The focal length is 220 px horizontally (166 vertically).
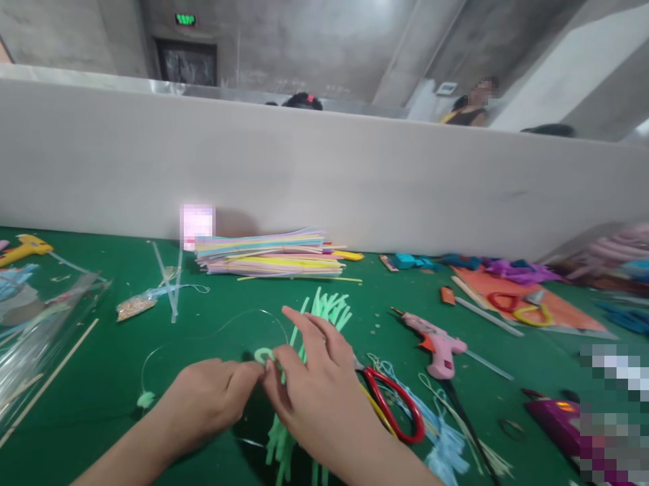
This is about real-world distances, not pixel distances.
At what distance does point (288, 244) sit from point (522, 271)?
2.078 feet

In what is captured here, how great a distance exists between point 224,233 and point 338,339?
0.397 meters

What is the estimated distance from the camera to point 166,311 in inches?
12.41

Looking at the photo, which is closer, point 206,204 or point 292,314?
point 292,314

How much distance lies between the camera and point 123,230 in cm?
42.8

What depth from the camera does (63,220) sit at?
1.266ft

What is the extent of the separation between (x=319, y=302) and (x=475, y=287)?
0.428 metres

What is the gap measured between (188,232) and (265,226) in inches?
7.46

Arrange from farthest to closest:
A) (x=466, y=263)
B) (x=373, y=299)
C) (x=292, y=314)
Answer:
(x=466, y=263), (x=373, y=299), (x=292, y=314)

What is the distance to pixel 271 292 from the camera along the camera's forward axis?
435mm

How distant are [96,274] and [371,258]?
0.676 m

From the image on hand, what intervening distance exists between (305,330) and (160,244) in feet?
1.557

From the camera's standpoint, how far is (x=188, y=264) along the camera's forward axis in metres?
0.431

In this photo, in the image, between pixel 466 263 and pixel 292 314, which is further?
pixel 466 263

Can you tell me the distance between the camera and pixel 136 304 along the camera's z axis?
0.295m

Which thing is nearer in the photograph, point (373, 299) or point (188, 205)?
point (188, 205)

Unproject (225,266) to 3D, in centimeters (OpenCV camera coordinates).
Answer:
(-21.2, 6.6, 43.0)

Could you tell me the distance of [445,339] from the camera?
445mm

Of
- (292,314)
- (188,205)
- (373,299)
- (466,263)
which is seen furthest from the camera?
(466,263)

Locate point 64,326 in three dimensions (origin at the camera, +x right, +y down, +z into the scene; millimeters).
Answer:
(-401, 177, 233)

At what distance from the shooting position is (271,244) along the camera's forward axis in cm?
48.8

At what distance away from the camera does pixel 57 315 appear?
23.9 centimetres

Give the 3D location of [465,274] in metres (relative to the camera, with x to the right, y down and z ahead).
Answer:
(0.356, 0.114, 0.721)
